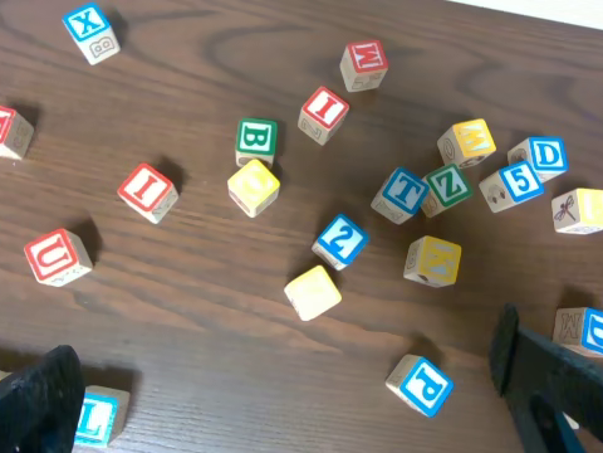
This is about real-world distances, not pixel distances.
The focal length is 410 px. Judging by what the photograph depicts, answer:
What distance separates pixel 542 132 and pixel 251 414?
1.181 feet

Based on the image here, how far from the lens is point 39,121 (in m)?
0.331

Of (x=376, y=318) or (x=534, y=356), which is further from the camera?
(x=376, y=318)

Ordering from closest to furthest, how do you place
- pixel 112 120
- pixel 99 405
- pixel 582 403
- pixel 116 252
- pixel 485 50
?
1. pixel 582 403
2. pixel 99 405
3. pixel 116 252
4. pixel 112 120
5. pixel 485 50

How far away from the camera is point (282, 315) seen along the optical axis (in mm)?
319

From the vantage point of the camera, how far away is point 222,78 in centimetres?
36.3

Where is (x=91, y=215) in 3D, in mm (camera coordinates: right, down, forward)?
(-169, -9, 318)

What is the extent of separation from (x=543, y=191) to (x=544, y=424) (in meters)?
0.308

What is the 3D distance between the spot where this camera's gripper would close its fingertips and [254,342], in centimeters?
22.5

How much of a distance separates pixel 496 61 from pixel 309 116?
0.213 metres

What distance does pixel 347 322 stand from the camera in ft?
1.065

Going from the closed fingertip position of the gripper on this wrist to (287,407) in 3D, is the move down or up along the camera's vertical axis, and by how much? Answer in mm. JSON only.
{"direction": "down", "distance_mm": 100}

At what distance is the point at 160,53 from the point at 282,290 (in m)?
0.239

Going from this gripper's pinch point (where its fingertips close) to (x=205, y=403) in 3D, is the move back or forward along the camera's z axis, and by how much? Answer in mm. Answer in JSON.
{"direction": "forward", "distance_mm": 201}

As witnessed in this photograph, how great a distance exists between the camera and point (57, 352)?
0.273 feet

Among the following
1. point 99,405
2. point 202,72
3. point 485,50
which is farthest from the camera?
point 485,50

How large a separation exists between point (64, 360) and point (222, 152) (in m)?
0.279

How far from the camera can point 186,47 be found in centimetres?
36.6

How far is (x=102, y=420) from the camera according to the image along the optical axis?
25.7 centimetres

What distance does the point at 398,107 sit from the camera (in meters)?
0.380

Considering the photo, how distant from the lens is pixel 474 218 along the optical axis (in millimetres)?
362

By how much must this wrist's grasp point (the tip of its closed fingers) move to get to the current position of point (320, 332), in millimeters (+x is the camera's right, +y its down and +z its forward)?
(20, 48, 225)

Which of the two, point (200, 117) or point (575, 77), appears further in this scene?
point (575, 77)

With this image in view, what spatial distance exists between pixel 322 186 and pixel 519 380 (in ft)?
0.902

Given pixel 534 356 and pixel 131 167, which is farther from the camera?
pixel 131 167

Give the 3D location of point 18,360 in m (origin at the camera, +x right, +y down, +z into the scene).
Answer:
(-0.208, 0.098, 0.285)

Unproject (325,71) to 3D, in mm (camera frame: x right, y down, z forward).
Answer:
(22, -144, 380)
